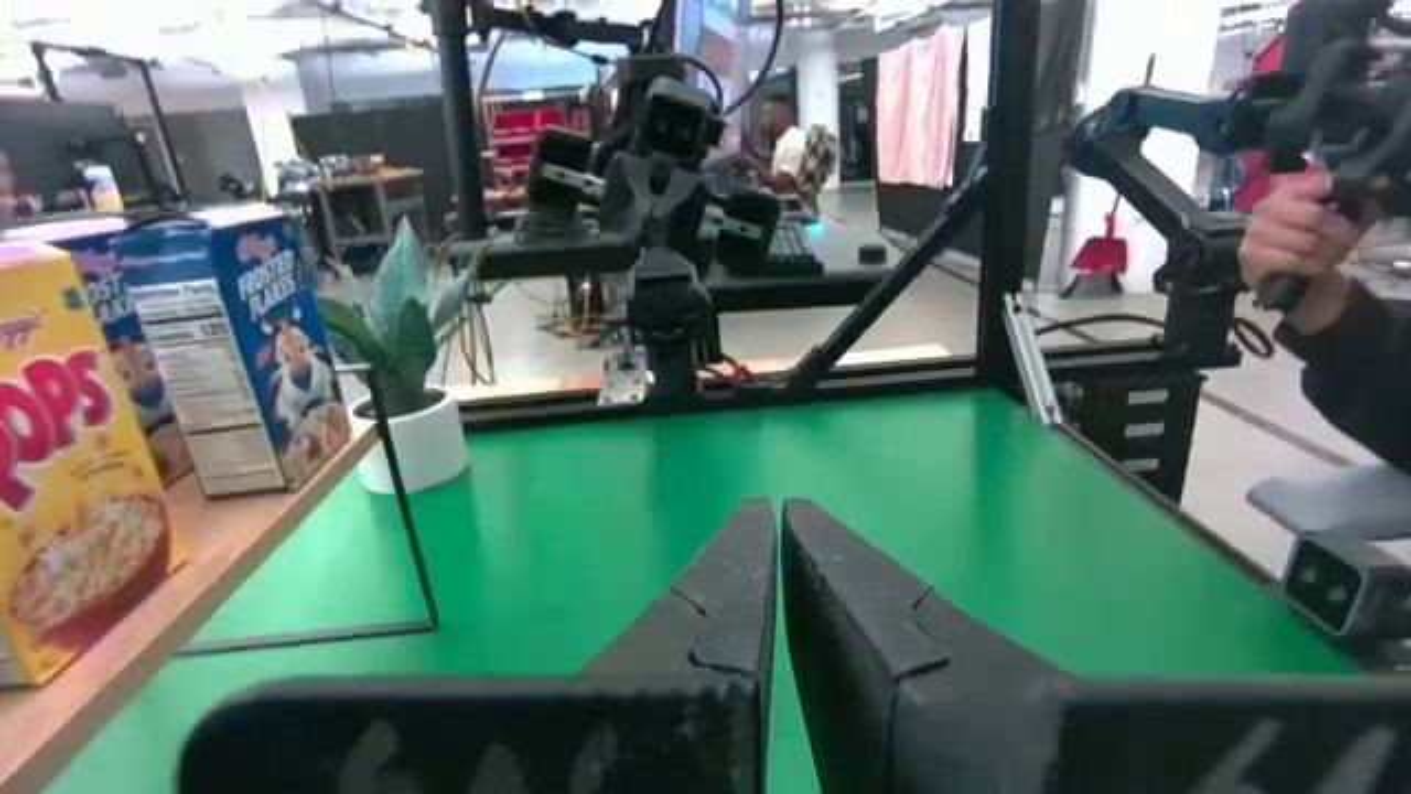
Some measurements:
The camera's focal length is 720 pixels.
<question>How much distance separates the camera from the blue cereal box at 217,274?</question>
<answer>0.292m</answer>
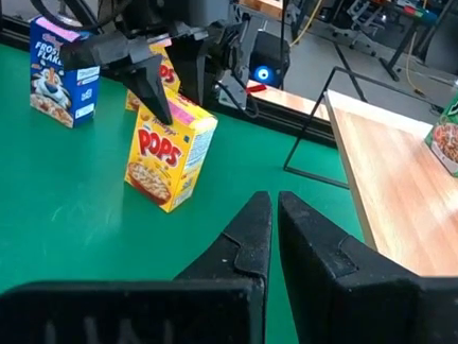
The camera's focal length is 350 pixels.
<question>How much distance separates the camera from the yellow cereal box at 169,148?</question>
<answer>0.367m</answer>
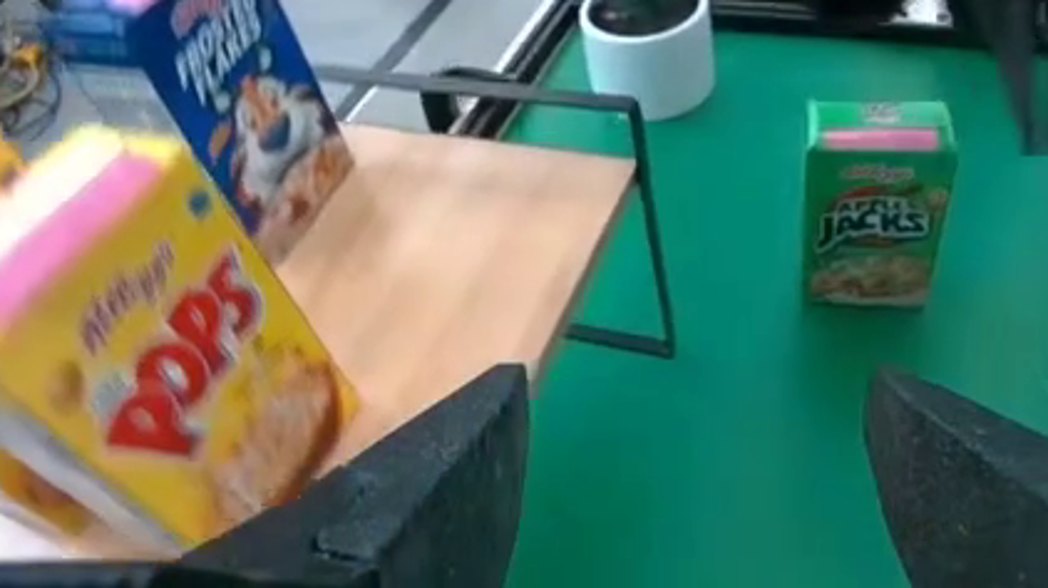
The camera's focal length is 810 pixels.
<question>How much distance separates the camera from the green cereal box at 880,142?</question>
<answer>0.395m</answer>
